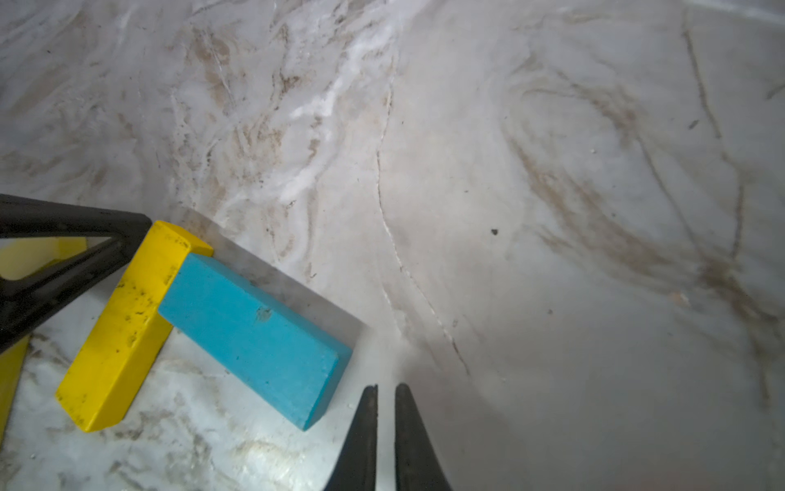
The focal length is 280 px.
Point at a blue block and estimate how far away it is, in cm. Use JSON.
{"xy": [282, 355], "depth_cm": 10.9}
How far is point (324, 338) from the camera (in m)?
0.112
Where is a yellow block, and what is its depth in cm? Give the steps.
Pixel: (113, 362)
Edges: (102, 312), (162, 345)
Size in pixels = √((162 − 102)² + (345 − 312)²) = 68 px
Real size ≈ 3.2 cm
Distance from the camera = focal length × real size ÷ size in pixels = 280 × 3.2 ÷ 68 = 13.2 cm
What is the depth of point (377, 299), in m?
0.120
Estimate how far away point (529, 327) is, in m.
0.104
